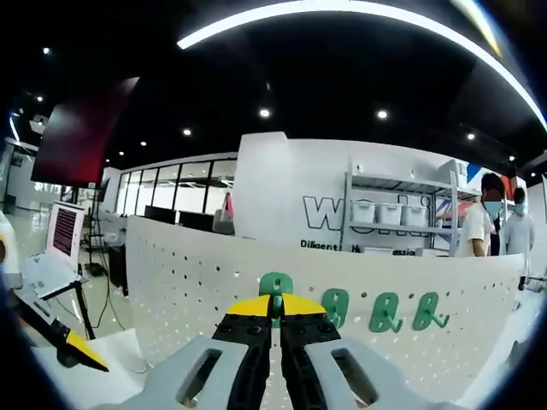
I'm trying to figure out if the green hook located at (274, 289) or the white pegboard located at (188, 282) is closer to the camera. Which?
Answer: the green hook
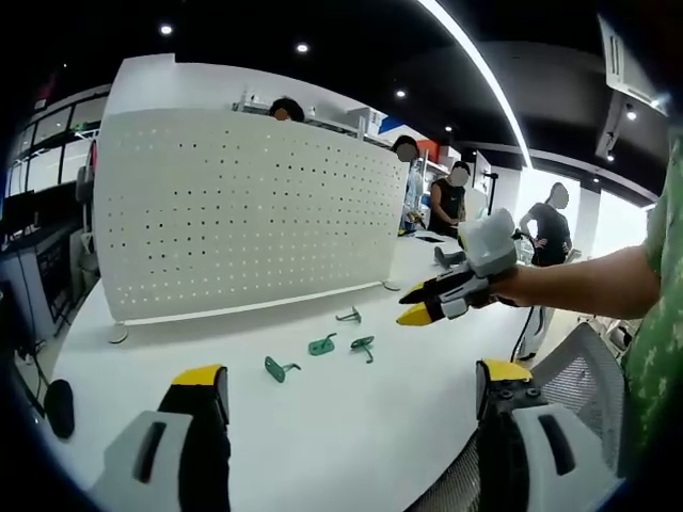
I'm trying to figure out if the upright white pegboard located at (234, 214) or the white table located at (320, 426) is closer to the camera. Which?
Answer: the white table
